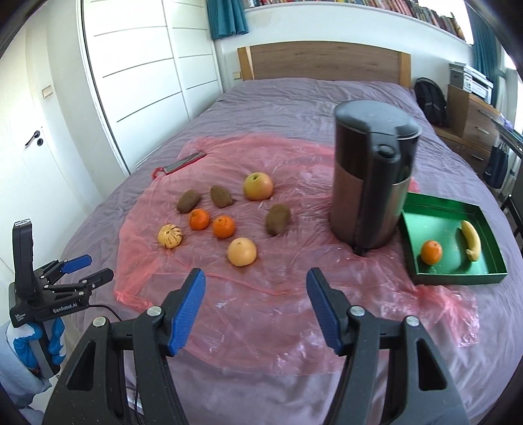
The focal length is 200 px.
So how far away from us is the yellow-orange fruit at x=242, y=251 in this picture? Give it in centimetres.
around 34.2 centimetres
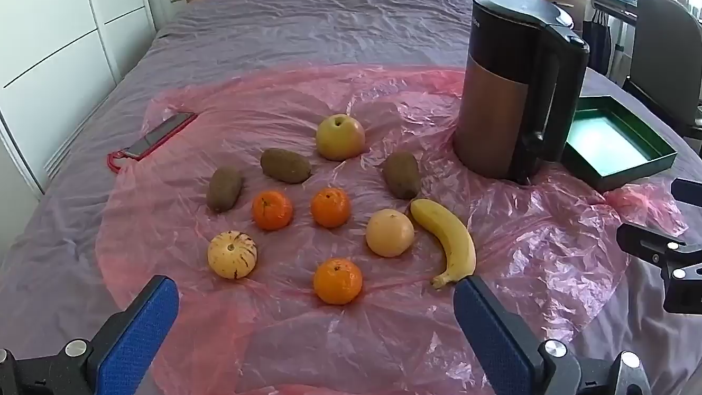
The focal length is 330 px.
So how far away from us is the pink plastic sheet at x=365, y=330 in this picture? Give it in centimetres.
around 25.8 centimetres
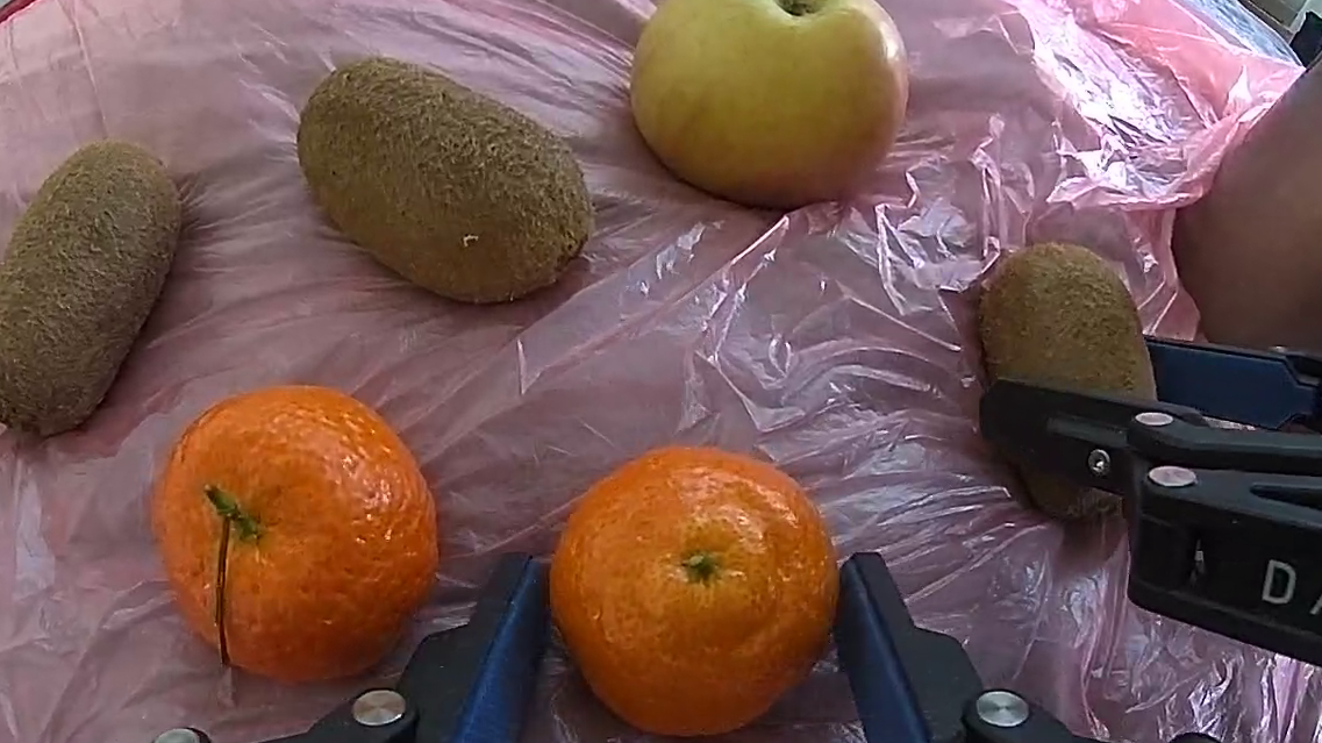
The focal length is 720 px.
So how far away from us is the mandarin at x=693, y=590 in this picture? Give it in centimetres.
around 9.3 centimetres
